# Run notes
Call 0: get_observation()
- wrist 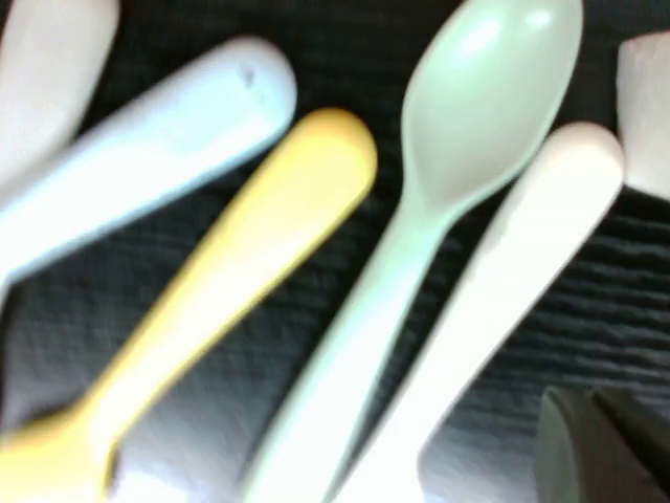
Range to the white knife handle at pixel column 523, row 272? It's roughly 17.7 centimeters from the lens.
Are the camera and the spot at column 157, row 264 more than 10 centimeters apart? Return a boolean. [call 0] True
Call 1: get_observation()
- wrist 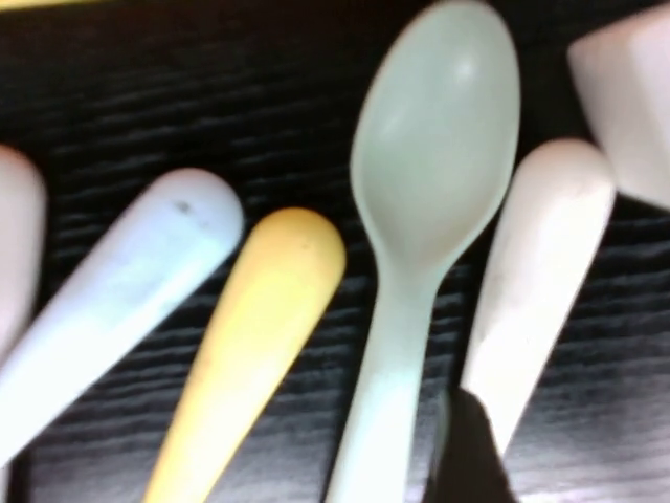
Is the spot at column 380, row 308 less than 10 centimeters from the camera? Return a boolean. False
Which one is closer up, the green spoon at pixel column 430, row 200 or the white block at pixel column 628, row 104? the white block
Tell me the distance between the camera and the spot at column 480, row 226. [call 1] That's 15.3 centimeters.
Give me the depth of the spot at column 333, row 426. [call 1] Looks like 16.7 centimeters.
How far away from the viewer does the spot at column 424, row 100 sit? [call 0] 16.4 centimeters from the camera.
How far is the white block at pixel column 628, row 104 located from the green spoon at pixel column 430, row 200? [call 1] roughly 4.6 centimeters
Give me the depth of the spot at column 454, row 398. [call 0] Close to 18.6 centimeters.
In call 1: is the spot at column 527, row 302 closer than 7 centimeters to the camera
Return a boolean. False
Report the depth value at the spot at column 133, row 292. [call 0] The depth is 17.6 centimeters.
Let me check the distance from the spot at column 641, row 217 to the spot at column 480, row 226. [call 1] 4.0 centimeters
